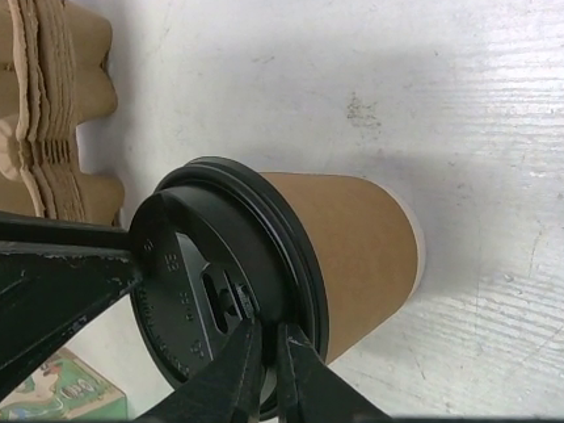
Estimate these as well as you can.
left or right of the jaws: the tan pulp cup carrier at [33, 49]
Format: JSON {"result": "left"}
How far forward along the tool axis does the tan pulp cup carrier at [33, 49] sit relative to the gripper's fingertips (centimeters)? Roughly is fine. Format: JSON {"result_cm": 20}
